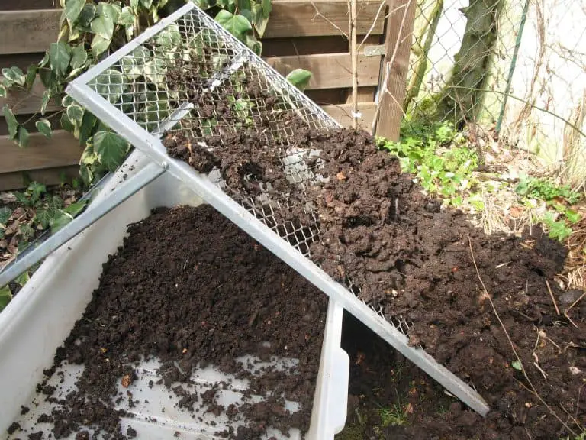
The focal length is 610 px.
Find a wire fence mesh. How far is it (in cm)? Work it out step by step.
Location: (222, 108)
Edges: (142, 42), (407, 324)
Size in the image = √((407 − 142)² + (324 − 42)²) = 387 px
Physical size ≈ 77.3 cm
Distance from the camera = focal length × physical size ÷ size in the image = 610 × 77.3 ÷ 387 = 121.8 cm
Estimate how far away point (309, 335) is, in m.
1.19
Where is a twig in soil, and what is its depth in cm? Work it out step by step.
Location: (512, 346)
Edges: (468, 236), (573, 435)
Size in the image = √((573 − 468)² + (435 − 236)²) = 225 px
Physical size ≈ 38.8 cm
Distance from the camera = focal length × physical size ÷ size in the image = 610 × 38.8 ÷ 225 = 105.2 cm
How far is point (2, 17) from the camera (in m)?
1.40
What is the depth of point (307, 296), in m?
1.26
